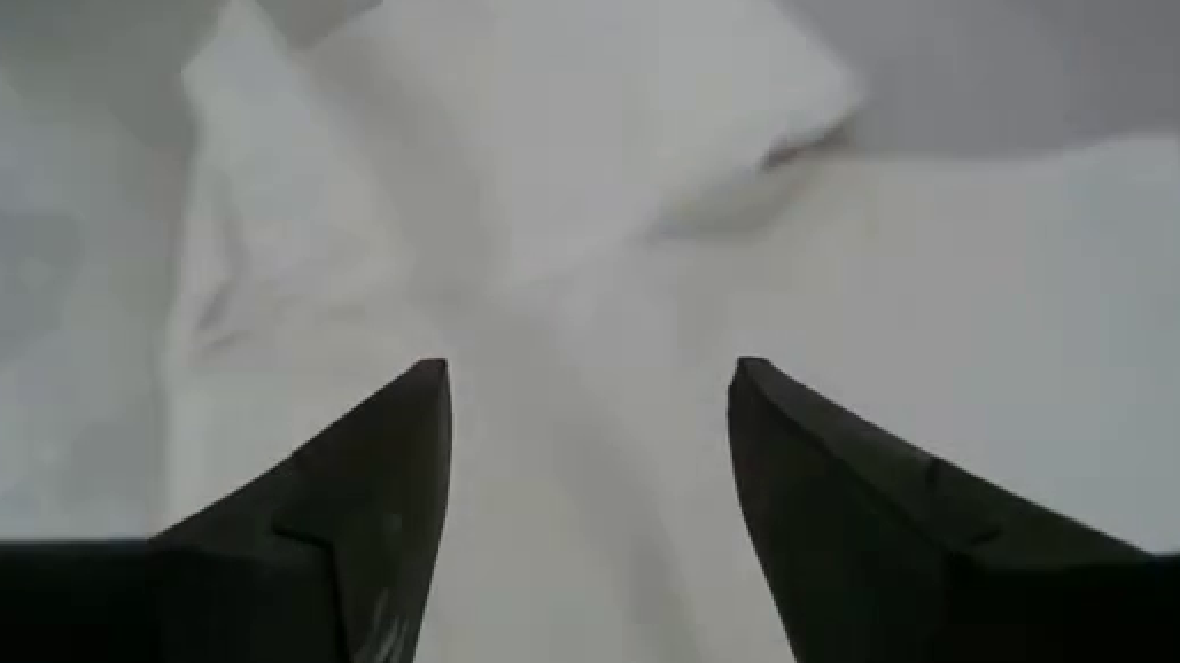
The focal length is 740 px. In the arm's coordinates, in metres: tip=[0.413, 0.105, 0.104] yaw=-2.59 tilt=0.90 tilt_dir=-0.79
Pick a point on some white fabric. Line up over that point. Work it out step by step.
White fabric: at (483, 200)
Going straight down, the gripper lands at: (661, 514)
Offset right in the image ≈ -0.047 m
Offset up in the image ≈ 0.101 m
Image right, in the arm's axes = (cos(yaw), sin(yaw)) = (cos(-2.59), sin(-2.59)) = (-0.852, -0.524)
Image up, in the arm's axes = (-sin(yaw), cos(yaw)) = (0.524, -0.852)
Move = offset right × image right + offset up × image up = -0.047 × (-0.852, -0.524) + 0.101 × (0.524, -0.852) = (0.093, -0.061) m
Goal = tip + move = (0.413, 0.105) + (0.093, -0.061) = (0.506, 0.044) m
Length of the move = √(0.093² + (-0.061)²) = 0.111 m
Lined up already (within 0.02 m)? 0.111 ≥ 0.02, so no
